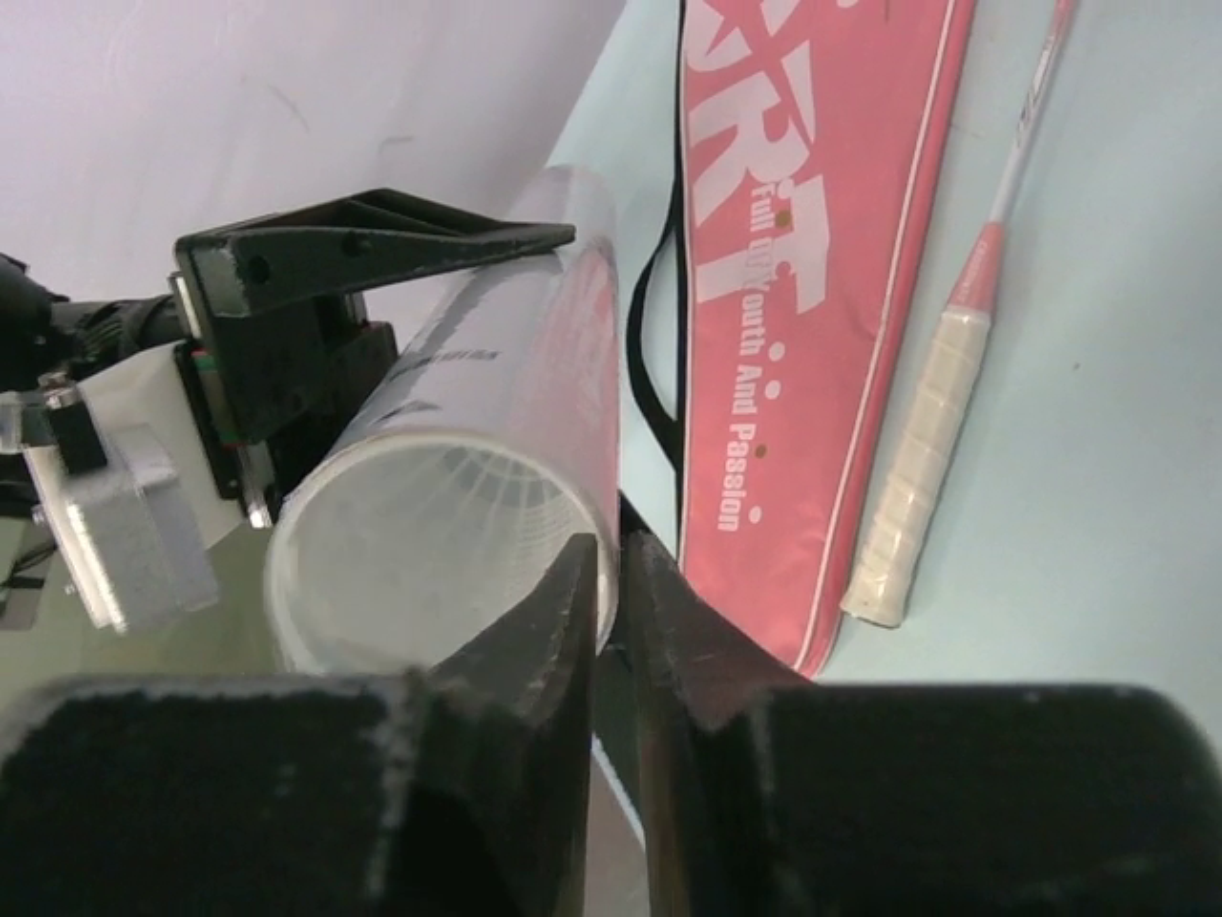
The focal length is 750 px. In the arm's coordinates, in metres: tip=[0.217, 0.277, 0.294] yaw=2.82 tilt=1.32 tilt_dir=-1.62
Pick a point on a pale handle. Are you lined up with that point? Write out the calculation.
Pale handle: pixel (875, 597)
Where the gripper would land if lowered straight down: (1076, 628)
Gap right in the picture: about -0.082 m
Gap up in the picture: about 0.021 m
Picture right, in the arm's axes = (cos(yaw), sin(yaw)) = (cos(2.82), sin(2.82)) = (-0.949, 0.316)
Picture up, in the arm's axes = (-sin(yaw), cos(yaw)) = (-0.316, -0.949)
Move = gap right * picture right + gap up * picture up = -0.082 * (-0.949, 0.316) + 0.021 * (-0.316, -0.949) = (0.071, -0.046) m
Target = tip + move = (0.217, 0.277) + (0.071, -0.046) = (0.288, 0.231) m
Distance to move = sqrt(0.071^2 + (-0.046)^2) = 0.085 m
Lined up (within 0.02 m)? 0.085 >= 0.02, so no
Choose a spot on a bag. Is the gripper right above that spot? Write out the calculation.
Bag: pixel (816, 104)
Where the gripper would land if lowered straight down: (1076, 628)
Gap right in the picture: about -0.077 m
Gap up in the picture: about 0.320 m
Picture right, in the arm's axes = (cos(yaw), sin(yaw)) = (cos(2.82), sin(2.82)) = (-0.949, 0.316)
Picture up, in the arm's axes = (-sin(yaw), cos(yaw)) = (-0.316, -0.949)
Move = gap right * picture right + gap up * picture up = -0.077 * (-0.949, 0.316) + 0.320 * (-0.316, -0.949) = (-0.028, -0.328) m
Target = tip + move = (0.217, 0.277) + (-0.028, -0.328) = (0.189, -0.051) m
Distance to move = sqrt((-0.028)^2 + (-0.328)^2) = 0.329 m
Lined up (within 0.02 m)? 0.329 >= 0.02, so no
